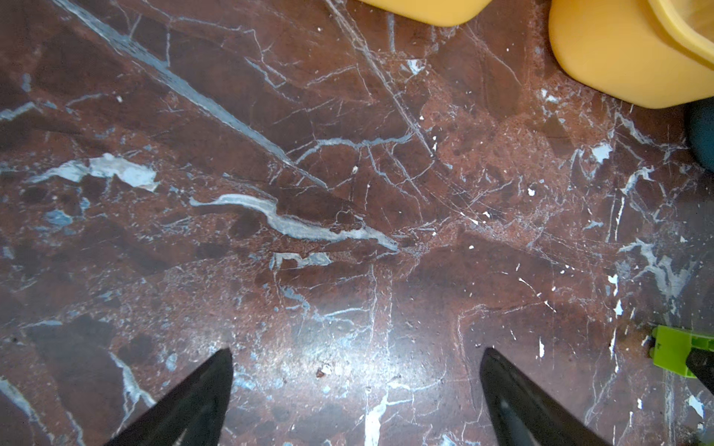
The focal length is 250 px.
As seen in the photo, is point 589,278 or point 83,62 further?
point 589,278

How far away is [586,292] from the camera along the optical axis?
204 millimetres

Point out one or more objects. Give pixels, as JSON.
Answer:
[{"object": "covered brick", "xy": [674, 353]}]

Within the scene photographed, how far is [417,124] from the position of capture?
0.172 meters

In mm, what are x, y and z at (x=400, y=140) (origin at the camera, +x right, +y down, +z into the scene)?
(30, -51, 169)

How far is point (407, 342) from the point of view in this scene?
170 mm

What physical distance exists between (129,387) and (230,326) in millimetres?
57

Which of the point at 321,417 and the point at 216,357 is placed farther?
the point at 321,417

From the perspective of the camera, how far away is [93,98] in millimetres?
132

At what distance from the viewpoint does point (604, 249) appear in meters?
0.208

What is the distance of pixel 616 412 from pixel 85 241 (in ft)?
1.297

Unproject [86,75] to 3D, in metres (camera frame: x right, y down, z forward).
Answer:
(-0.141, -0.072, 0.131)

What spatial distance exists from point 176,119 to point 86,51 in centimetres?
5.2

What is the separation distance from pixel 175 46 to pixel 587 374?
0.362 metres

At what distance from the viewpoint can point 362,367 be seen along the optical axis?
0.163 meters

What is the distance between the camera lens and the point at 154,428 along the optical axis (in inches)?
2.40

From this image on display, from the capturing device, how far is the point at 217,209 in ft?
0.475

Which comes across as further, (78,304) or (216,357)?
(78,304)
